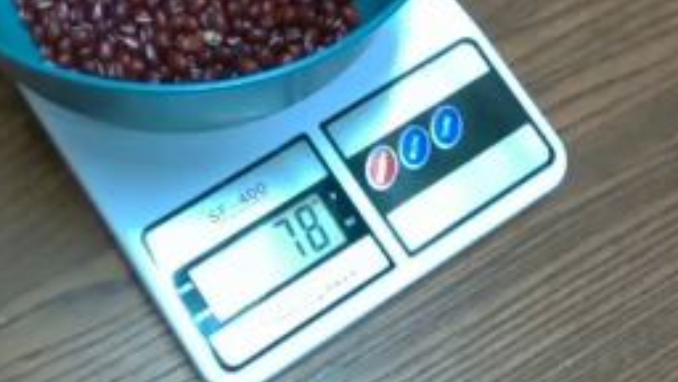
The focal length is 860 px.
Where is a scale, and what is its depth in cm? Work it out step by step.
Location: (284, 216)
Endpoints: (124, 252), (475, 24)
Apparent size = sqrt((475 - 124)^2 + (252 - 24)^2) = 419 px
Actual size: about 15.2 cm
Depth = focal length * actual size / apparent size = 860 * 15.2 / 419 = 31.2 cm
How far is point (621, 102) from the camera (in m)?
0.333
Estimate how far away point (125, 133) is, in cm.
29.7
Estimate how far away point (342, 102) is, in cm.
30.4
